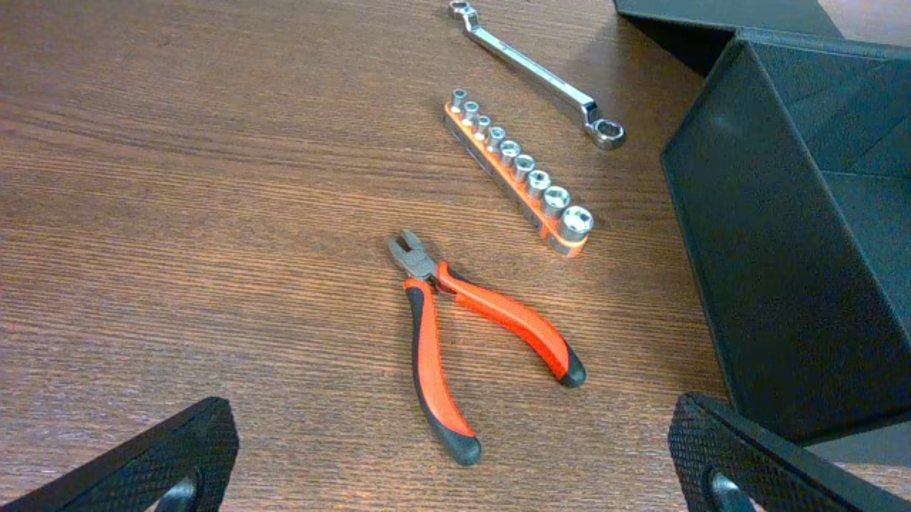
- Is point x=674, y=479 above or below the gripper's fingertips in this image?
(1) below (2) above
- 1
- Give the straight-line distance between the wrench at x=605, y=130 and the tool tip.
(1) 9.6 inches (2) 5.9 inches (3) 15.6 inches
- 1
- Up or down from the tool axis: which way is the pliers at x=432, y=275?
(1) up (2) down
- 2
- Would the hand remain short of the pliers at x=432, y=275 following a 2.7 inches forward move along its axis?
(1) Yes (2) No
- 1
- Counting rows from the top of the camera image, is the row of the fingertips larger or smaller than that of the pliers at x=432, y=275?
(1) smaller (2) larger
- 2
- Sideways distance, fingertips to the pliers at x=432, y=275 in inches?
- 0.4 inches to the left
